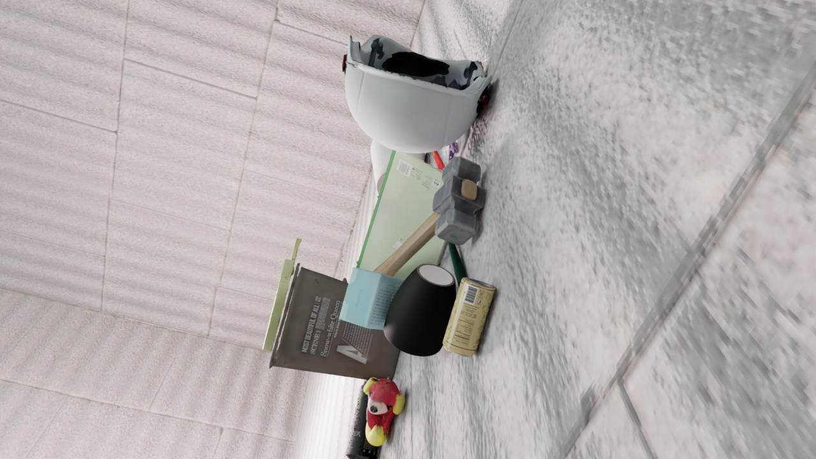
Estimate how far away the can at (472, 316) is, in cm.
63.8
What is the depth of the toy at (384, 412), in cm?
94.2
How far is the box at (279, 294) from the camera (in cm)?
111.4
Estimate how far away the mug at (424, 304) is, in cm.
77.4
